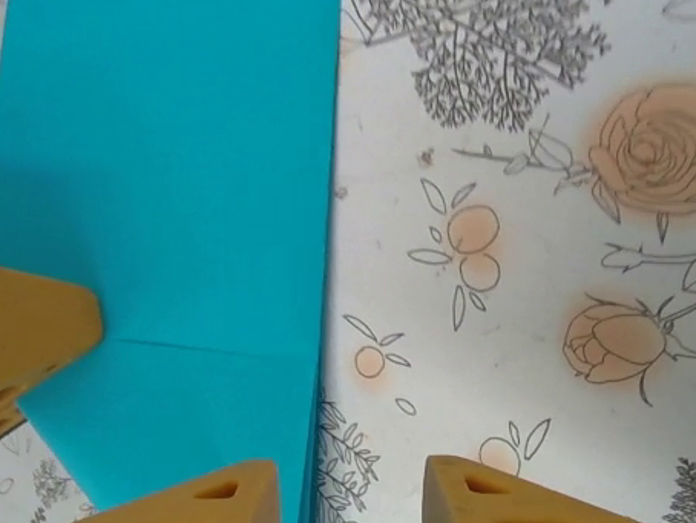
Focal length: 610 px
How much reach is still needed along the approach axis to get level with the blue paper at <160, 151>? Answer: 9.7 cm
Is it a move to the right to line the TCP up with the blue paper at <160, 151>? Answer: Nope
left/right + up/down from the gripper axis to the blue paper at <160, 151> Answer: 5.3 cm to the left, 2.7 cm up
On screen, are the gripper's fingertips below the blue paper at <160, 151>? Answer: Yep
